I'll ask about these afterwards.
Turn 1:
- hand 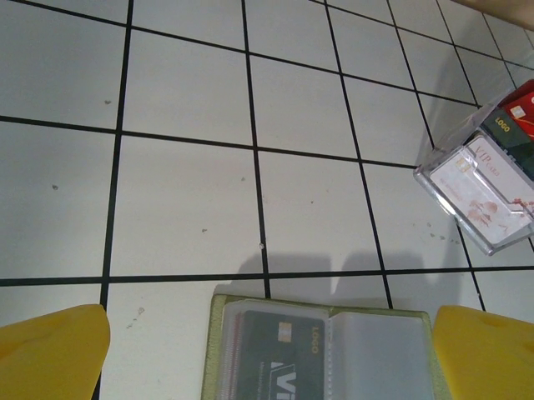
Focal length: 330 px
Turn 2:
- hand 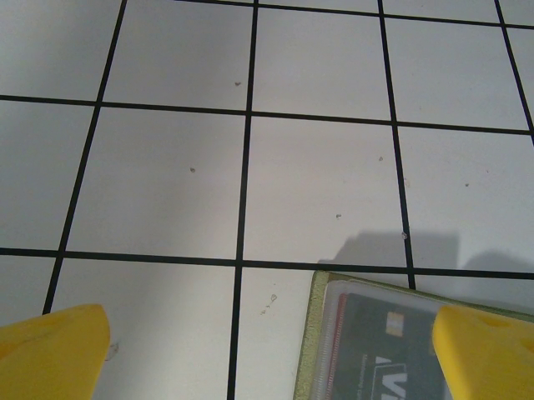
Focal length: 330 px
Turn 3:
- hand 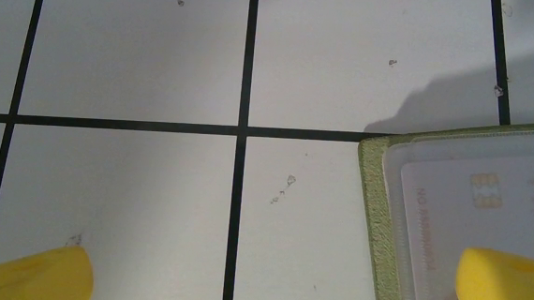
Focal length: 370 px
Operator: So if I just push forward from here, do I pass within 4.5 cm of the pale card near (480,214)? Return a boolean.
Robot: false
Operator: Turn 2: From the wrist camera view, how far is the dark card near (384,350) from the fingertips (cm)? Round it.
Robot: The distance separating the dark card near (384,350) from the fingertips is 11 cm.
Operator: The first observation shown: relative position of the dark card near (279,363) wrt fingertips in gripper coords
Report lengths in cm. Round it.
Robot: Relative to the gripper's fingertips, the dark card near (279,363) is positioned 1 cm right, 10 cm down and 6 cm forward.
